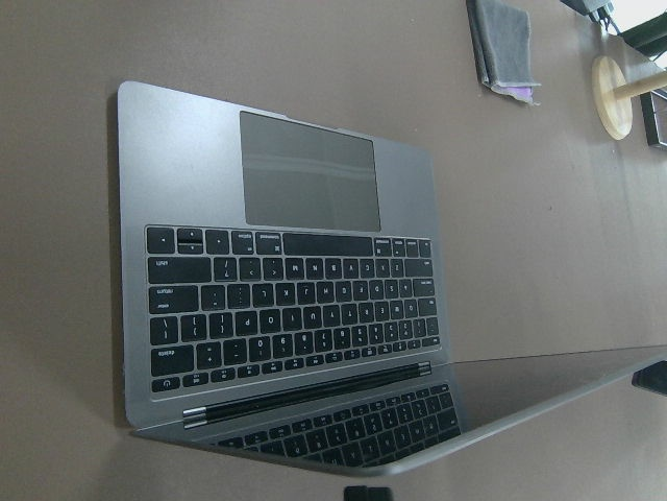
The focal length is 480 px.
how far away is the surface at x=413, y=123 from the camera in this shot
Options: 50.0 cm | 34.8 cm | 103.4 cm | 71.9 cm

50.0 cm

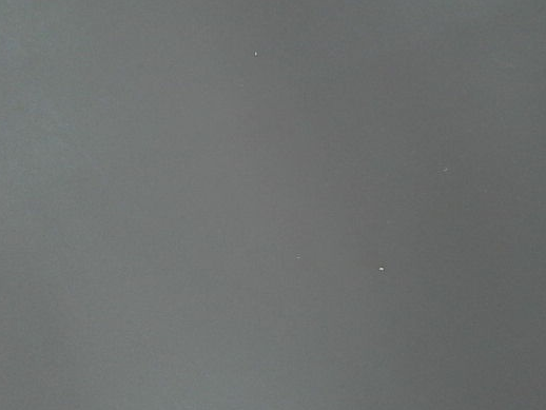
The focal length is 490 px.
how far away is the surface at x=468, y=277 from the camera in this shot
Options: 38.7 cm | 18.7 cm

38.7 cm

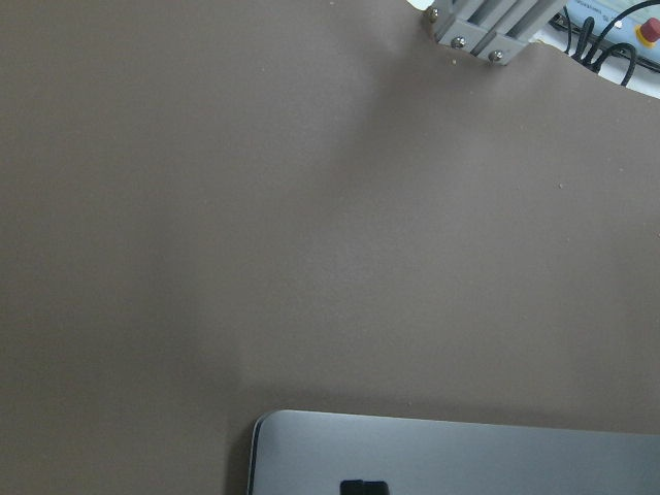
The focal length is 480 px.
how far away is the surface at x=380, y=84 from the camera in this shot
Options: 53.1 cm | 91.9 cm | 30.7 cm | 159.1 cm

30.7 cm

